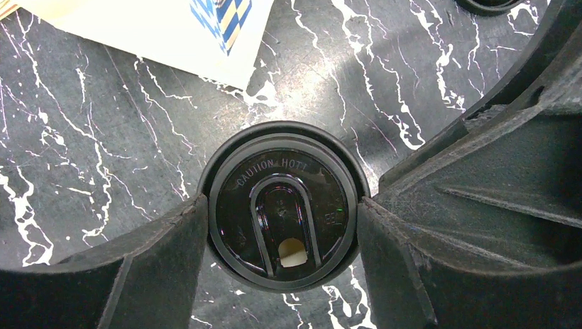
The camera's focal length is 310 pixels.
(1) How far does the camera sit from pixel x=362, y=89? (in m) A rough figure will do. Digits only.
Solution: 0.27
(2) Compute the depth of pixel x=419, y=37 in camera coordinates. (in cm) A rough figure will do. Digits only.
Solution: 27
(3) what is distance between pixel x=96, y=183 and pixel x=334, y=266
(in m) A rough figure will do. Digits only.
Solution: 0.22
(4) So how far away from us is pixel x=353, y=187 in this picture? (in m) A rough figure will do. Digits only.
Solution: 0.14
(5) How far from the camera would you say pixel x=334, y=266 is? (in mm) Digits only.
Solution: 143
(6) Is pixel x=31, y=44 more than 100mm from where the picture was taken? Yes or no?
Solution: yes
